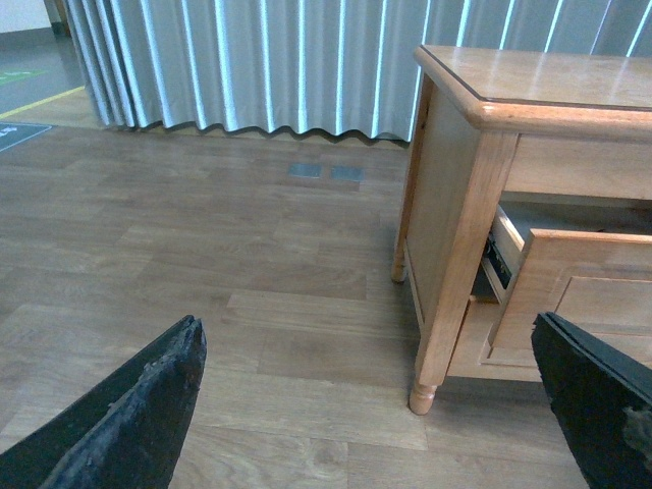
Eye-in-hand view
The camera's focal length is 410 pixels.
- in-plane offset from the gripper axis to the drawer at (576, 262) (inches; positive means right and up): [8.5, -4.9]
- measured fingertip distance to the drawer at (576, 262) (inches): 13.3
